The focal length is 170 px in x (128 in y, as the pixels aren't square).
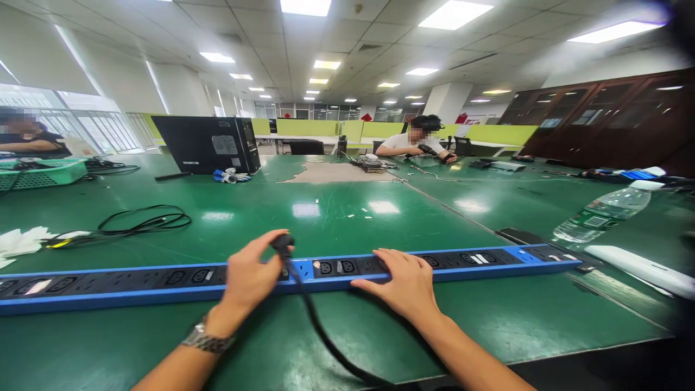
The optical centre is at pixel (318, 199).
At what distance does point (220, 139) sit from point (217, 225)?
2.148 ft

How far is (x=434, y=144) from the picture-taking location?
1.53 meters

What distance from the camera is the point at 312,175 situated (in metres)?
0.99

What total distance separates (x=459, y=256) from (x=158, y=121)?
1295 millimetres

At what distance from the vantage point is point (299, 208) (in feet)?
1.99

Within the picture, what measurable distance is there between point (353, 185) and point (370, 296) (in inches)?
25.21

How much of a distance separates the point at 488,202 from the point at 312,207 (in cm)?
76.4

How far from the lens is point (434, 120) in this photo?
4.755ft

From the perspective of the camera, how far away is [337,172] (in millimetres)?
1050

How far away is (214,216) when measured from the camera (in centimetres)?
55.0

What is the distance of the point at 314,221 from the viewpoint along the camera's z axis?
53.6 cm

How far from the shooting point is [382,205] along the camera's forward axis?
0.65m

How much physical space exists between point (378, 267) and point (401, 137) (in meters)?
1.83

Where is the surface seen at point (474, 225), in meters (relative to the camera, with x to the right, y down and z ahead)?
(0.501, 0.111, 0.547)

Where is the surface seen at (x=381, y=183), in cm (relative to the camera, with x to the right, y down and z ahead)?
(33.0, -11.2, 89.9)

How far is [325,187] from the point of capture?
81.1 centimetres

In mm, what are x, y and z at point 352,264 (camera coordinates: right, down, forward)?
(65, 163, 324)

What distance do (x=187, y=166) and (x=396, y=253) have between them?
118.1 cm
